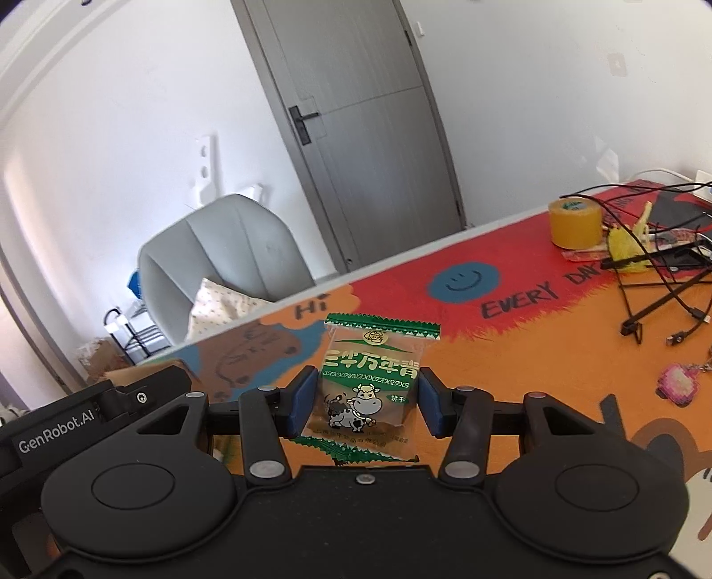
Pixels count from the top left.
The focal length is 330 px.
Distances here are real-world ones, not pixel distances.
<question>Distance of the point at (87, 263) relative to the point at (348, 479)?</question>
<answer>2.59 m</answer>
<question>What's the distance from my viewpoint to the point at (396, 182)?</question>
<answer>1.85 m</answer>
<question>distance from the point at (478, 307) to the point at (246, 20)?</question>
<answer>1.91 m</answer>
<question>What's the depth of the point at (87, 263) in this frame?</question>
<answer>1.72 m</answer>
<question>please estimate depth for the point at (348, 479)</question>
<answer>0.05 m</answer>
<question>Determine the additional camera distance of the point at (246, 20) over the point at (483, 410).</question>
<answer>1.17 m</answer>
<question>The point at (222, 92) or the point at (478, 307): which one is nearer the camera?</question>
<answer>The point at (478, 307)</answer>
